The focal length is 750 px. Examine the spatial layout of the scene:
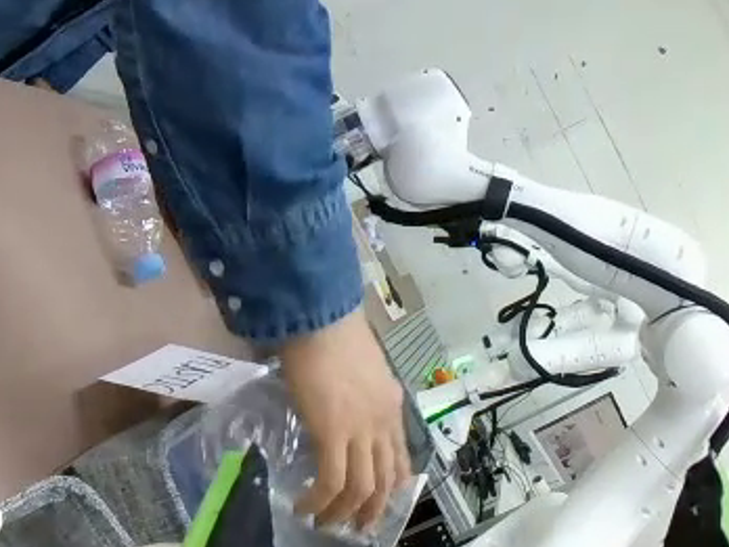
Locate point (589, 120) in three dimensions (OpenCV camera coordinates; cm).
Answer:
(106.5, -74.3, 345.8)

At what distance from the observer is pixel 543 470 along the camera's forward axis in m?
3.032

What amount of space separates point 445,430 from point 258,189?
5.926ft

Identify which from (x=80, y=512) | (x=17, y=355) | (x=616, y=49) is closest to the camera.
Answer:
(x=80, y=512)

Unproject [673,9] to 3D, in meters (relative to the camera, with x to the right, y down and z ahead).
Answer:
(1.488, -1.321, 3.352)

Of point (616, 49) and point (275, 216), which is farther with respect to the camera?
point (616, 49)

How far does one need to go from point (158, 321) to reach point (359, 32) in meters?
3.198

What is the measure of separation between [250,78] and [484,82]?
10.931 ft

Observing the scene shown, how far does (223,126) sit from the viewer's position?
0.398m

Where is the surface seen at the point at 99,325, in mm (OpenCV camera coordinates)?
(-234, 44, 638)

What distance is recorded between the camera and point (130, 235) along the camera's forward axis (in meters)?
0.721

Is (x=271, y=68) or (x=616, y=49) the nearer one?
(x=271, y=68)

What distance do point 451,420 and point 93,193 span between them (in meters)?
1.572

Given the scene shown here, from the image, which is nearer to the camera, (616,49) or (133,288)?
(133,288)

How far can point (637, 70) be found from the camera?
3.401m

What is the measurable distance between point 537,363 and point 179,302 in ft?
4.745

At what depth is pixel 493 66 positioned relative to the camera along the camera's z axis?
3545mm

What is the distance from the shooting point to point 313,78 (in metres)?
0.416

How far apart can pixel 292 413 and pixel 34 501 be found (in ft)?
1.258

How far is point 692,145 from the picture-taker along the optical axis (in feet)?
10.993

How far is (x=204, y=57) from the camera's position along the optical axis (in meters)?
0.386

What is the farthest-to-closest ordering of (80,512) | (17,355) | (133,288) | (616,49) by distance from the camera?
(616,49)
(133,288)
(17,355)
(80,512)

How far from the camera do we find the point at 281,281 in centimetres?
43.3
